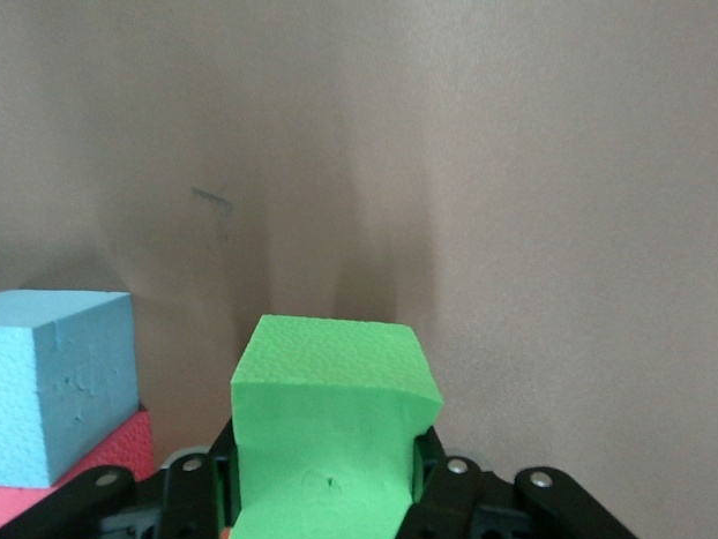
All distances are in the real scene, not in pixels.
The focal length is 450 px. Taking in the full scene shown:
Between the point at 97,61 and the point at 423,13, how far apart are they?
14.0 cm

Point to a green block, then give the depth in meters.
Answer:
(324, 389), 0.125 meters

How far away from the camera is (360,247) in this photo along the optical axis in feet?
0.641

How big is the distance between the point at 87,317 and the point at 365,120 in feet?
0.455

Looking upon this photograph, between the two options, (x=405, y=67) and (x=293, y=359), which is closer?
(x=293, y=359)

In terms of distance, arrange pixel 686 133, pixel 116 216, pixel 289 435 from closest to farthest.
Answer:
pixel 289 435, pixel 686 133, pixel 116 216

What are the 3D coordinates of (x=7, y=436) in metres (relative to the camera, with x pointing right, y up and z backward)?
(-0.124, -0.059, -0.156)

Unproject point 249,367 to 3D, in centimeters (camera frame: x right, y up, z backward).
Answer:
(-3.2, -2.9, -13.1)

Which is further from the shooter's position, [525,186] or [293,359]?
[525,186]

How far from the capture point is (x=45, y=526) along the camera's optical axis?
0.091 meters

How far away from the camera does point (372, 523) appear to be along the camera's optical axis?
13.4 centimetres

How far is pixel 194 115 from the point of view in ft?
0.633

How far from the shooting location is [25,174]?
0.668 ft

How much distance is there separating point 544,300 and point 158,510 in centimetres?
16.1

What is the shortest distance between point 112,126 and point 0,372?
10.9 centimetres

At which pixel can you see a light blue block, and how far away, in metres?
(57, 384), 0.163 metres

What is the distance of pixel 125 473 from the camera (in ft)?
0.367

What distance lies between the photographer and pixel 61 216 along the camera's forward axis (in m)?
0.205

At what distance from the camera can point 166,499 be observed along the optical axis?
0.320ft
